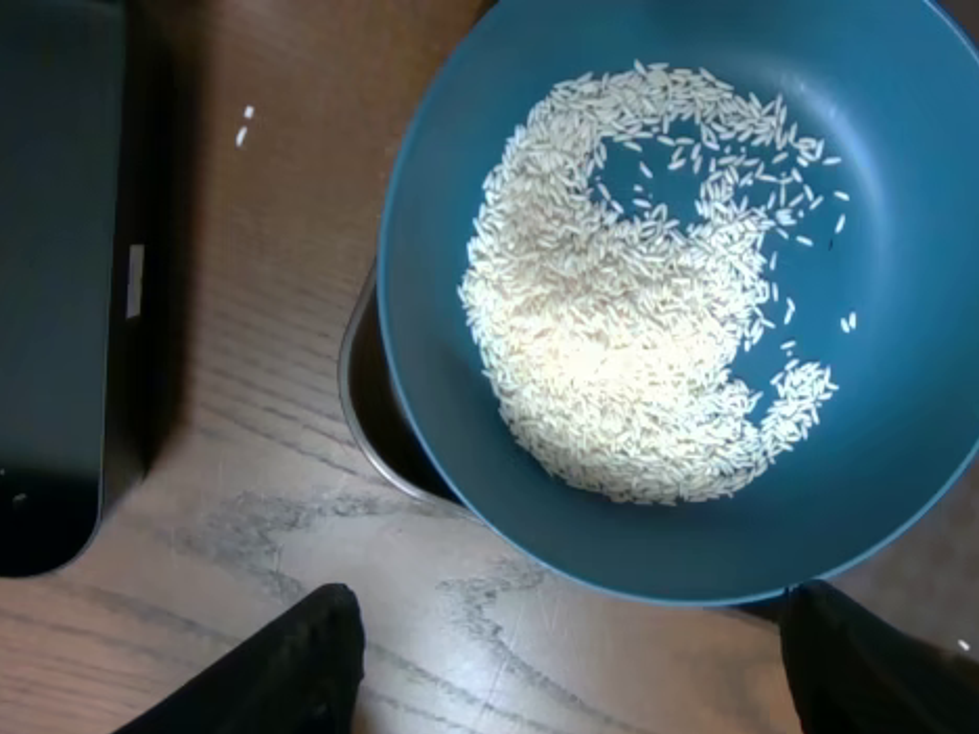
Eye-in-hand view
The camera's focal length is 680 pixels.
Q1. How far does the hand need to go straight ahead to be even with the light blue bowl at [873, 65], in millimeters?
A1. Around 168 mm.

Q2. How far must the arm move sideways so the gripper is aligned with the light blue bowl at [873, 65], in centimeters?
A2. Right 9.6 cm.

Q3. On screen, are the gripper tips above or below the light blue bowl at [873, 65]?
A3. Below.

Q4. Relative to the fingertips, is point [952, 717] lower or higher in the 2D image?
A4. Lower.

